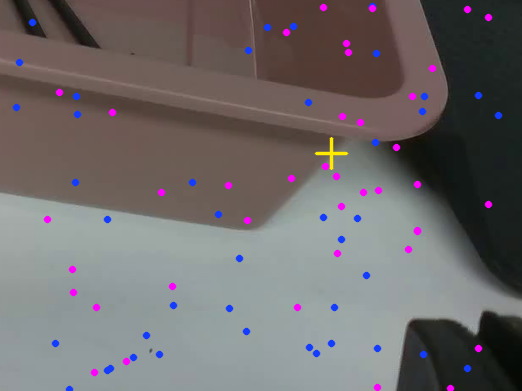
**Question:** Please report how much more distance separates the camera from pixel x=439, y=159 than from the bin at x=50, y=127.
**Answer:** Pixel x=439, y=159 is farther by 12.5 centimeters.

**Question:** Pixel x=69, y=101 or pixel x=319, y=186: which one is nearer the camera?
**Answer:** The closer one is pixel x=69, y=101.

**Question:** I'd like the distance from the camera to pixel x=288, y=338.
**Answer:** 27.4 centimeters.

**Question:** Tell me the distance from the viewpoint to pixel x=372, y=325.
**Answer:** Roughly 29.1 centimeters.

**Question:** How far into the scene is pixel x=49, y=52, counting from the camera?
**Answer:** The camera is 19.8 centimeters from pixel x=49, y=52.

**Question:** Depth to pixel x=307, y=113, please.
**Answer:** It's about 21.5 centimeters away.

